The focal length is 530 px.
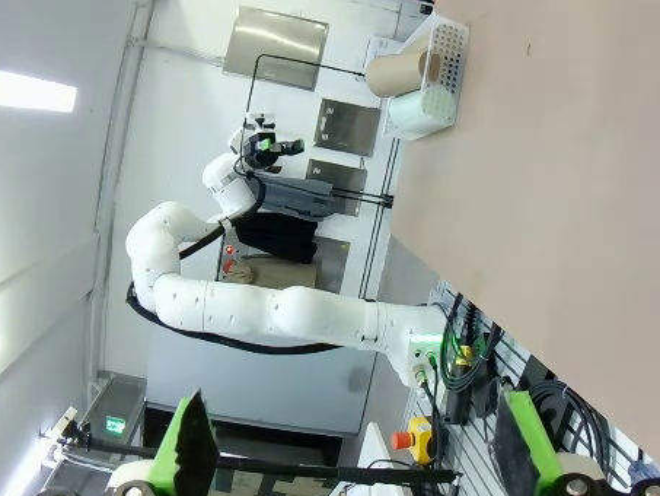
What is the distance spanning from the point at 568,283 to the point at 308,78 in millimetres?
4011

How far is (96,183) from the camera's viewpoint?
3804 mm

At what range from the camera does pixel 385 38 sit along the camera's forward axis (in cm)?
408.2

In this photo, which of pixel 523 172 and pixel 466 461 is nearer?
pixel 523 172

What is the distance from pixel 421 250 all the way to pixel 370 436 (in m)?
0.673

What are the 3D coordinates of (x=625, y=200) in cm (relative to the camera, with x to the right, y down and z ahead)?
(25.9, -4.2, 41.2)

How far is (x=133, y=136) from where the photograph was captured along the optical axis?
419.3 cm

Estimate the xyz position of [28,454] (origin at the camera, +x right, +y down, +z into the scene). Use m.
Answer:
(-2.140, 1.441, 3.098)

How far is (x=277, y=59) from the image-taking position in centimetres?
416.0

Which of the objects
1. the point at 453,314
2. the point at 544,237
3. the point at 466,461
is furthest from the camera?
the point at 453,314

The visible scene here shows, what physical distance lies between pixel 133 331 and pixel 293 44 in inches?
110.47

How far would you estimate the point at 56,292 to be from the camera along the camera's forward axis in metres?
3.325

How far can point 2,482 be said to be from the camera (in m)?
2.710

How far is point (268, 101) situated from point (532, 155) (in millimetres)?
3857

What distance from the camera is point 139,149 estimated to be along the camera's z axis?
4217 millimetres

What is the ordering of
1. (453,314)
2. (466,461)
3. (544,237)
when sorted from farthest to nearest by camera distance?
(453,314) → (466,461) → (544,237)

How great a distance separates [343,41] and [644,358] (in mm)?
4213

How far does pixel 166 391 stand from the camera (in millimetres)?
4281

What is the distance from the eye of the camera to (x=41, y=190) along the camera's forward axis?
9.719 feet

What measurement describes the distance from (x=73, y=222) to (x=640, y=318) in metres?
3.791

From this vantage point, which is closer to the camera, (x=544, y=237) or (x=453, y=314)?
(x=544, y=237)

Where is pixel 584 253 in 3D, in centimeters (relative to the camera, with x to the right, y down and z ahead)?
(24.4, 0.5, 46.5)

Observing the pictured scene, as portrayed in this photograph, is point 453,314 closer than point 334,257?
Yes
